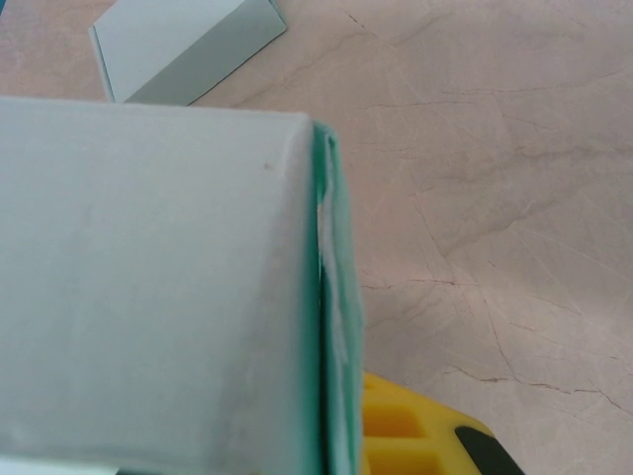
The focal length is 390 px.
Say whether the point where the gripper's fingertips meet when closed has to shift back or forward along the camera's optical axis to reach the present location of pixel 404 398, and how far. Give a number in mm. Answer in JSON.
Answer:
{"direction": "back", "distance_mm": 22}

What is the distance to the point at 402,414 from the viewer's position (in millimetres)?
69

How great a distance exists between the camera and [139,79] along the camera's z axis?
0.30 metres

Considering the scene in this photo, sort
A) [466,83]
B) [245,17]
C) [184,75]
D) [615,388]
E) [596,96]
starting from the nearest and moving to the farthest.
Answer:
1. [615,388]
2. [596,96]
3. [466,83]
4. [245,17]
5. [184,75]

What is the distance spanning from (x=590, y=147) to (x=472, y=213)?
6.8cm

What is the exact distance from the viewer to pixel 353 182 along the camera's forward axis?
10.08 inches

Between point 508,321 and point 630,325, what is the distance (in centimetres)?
5.2

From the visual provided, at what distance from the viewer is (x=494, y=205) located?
218 mm

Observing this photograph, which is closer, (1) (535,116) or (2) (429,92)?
(1) (535,116)

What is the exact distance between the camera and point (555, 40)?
0.22 m

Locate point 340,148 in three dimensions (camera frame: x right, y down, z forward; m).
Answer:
(0.020, -0.061, 0.263)

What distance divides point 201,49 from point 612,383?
32.7 cm

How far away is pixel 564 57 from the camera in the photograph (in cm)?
21.8

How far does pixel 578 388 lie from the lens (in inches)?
7.34

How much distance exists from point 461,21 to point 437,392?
0.23 m

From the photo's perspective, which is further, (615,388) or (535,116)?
(535,116)

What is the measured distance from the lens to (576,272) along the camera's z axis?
0.20m

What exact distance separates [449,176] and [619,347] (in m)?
0.12

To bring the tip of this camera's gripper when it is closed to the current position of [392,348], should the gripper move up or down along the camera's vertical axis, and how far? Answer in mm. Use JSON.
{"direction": "down", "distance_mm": 29}

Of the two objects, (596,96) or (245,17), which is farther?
(245,17)

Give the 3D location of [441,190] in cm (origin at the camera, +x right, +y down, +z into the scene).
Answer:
(7.7, -2.9, 23.1)

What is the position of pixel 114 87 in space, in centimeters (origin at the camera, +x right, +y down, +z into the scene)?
(-16.1, -12.3, 31.3)

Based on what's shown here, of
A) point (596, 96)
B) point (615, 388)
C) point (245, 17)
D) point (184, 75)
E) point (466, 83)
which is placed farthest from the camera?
point (184, 75)

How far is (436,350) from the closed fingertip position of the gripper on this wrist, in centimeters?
14.3

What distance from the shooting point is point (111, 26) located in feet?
1.08

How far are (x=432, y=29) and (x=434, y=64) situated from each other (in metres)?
0.03

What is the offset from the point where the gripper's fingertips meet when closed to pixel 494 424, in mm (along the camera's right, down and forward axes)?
(92, 60, 105)
